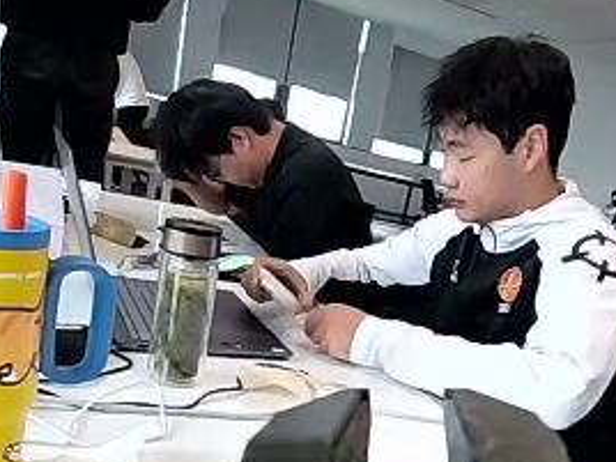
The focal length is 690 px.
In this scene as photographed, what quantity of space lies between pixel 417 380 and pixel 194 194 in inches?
35.80

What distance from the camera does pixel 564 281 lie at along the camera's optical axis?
921 millimetres

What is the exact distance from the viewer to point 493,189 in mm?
1016

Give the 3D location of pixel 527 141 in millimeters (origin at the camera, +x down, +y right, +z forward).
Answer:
(-127, 312, 996)

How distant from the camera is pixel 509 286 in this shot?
1002mm

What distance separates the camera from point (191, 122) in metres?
1.58

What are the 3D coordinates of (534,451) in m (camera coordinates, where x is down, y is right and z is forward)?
(0.023, 0.024, 0.069)

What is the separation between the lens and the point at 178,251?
30.93 inches

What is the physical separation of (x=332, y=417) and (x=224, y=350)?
33.99 inches

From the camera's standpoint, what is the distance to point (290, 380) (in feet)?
2.72

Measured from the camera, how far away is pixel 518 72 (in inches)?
38.71

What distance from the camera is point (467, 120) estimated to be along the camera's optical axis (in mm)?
1000

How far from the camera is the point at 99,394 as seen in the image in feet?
2.40

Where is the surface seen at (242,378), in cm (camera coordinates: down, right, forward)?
(17.5, -7.9, 82.7)
